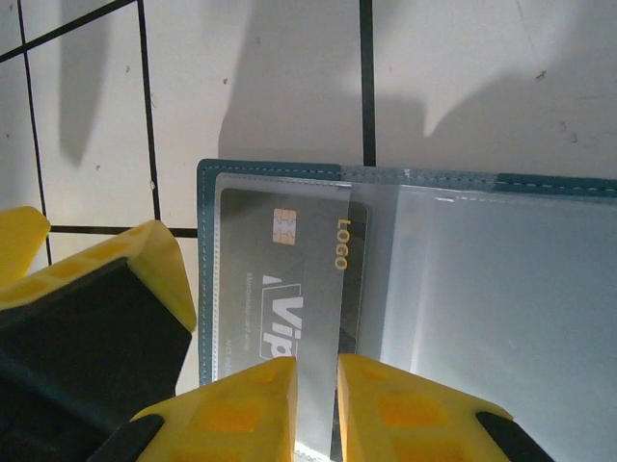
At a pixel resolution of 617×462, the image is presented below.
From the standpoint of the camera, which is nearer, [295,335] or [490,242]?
[490,242]

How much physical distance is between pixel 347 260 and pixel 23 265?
16.5 centimetres

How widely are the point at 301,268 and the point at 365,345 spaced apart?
32 mm

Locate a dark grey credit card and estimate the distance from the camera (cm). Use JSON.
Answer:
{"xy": [289, 269], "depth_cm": 13.0}

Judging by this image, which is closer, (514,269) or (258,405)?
(258,405)

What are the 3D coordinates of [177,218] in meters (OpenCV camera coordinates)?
(-0.056, -0.007, 0.162)

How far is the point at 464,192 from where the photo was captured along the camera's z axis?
0.103 meters

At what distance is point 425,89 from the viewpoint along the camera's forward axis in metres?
0.105

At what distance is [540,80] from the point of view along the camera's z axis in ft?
0.300

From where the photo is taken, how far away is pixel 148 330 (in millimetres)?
108

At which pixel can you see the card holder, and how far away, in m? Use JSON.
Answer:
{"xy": [270, 168], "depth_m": 0.131}

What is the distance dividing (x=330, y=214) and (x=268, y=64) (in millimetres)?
56

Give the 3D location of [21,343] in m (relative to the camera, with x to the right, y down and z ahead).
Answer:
(-0.061, 0.023, 0.080)

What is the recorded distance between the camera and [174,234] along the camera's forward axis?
0.539ft

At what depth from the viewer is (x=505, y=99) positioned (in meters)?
0.095

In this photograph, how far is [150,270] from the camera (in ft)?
0.358

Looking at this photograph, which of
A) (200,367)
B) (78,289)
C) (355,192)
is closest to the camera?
(78,289)

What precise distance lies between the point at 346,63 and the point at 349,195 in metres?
0.041

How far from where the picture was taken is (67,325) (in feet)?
0.290
